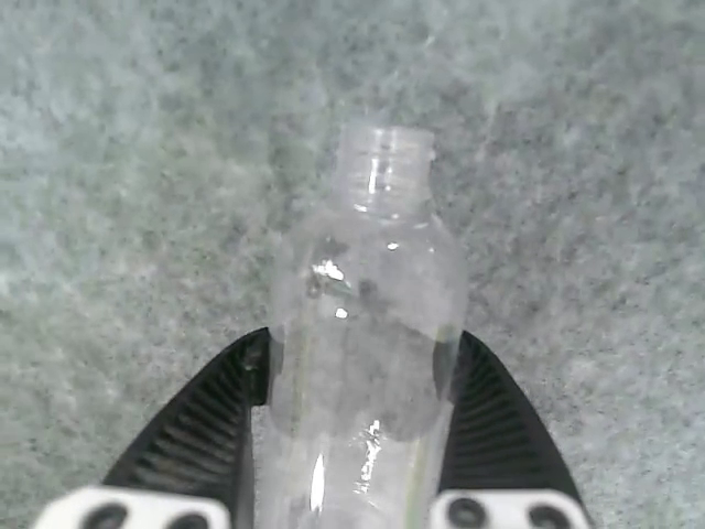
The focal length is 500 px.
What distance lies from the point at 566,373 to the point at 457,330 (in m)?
0.040

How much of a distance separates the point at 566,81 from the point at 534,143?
0.048 ft

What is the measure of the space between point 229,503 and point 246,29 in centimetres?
8.9

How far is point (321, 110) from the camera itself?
111mm

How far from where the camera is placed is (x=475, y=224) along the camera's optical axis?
0.123 meters

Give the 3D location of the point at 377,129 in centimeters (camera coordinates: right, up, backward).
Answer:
(0.7, 2.9, -11.3)

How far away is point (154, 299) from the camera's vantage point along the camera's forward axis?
0.125 m

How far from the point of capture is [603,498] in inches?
6.37

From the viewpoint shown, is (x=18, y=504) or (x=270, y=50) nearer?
(x=270, y=50)

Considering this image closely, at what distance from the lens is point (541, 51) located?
0.109m

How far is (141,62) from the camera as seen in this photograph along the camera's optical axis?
0.105 meters

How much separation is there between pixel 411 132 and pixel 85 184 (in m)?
0.075

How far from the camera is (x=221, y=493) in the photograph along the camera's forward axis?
0.080m

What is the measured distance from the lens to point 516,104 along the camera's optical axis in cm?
11.3

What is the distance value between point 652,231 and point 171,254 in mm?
120

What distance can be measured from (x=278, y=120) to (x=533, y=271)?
74 millimetres

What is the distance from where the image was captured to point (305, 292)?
4.70 inches

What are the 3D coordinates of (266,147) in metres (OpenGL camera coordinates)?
(-0.018, 0.026, -0.113)

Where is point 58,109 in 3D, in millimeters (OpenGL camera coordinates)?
(-62, 32, -107)
